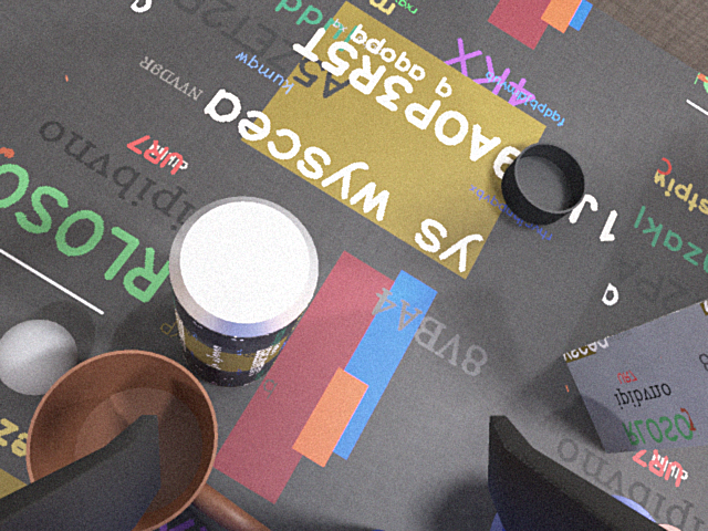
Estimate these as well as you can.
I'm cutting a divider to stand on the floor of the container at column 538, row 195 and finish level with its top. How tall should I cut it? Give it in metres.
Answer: 0.016
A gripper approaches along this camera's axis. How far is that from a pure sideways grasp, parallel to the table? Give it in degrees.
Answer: 68
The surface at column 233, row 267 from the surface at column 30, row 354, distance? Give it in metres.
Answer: 0.132
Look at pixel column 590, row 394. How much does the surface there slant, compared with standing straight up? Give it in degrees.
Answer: 0
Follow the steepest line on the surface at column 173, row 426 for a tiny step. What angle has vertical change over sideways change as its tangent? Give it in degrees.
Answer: 0
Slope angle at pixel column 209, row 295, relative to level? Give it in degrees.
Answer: 0
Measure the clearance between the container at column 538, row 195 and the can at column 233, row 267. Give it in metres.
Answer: 0.164
